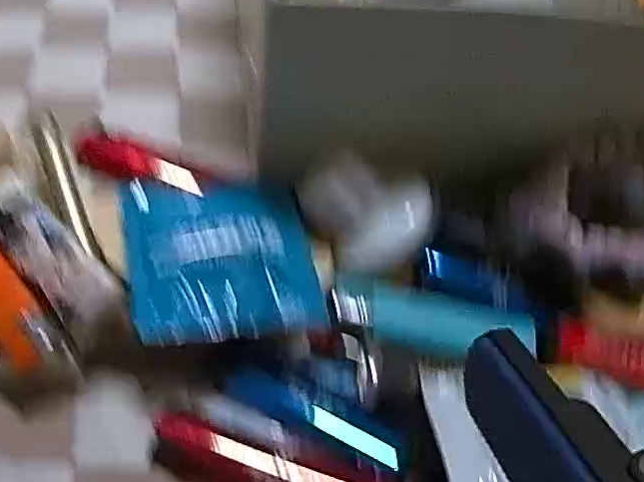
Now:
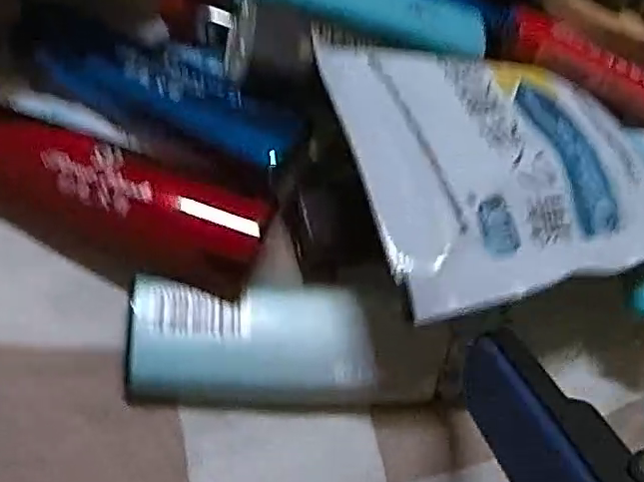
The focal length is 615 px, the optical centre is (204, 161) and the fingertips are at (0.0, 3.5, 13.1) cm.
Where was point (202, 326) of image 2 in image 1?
out of view
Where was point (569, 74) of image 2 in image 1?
[595, 365]
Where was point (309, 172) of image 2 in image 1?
[412, 463]
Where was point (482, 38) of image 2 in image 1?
[534, 345]
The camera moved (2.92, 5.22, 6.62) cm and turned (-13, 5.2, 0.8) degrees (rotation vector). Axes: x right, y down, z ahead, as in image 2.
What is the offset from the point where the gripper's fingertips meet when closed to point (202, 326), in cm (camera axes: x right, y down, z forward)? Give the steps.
In image 1: out of view, so can't triangulate
Estimated depth ≈ 11.5 cm
Right of the camera = (x − centre x) × depth ÷ focal length = (202 − 204) × 11.5 ÷ 615 = 0.0 cm
Down from the camera = (y − centre y) × depth ÷ focal length = (326 − 161) × 11.5 ÷ 615 = 3.1 cm
From the fingertips = (right, down, depth) − fingertips = (0.0, 3.1, 11.5) − (0.0, 3.5, 13.1) = (0.0, -0.4, -1.6) cm
Between the fingers? yes
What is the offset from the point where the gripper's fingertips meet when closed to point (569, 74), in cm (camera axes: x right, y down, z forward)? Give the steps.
In image 1: (595, 365)
Lens distortion: too large to triangulate
Estimated depth ≈ 13.7 cm
Right of the camera ≈ 9.4 cm
Down from the camera ≈ -2.2 cm
From the fingertips = (right, down, depth) − fingertips = (9.4, -2.2, 13.7) − (0.0, 3.5, 13.1) = (9.4, -5.7, 0.6) cm
Between the fingers? no
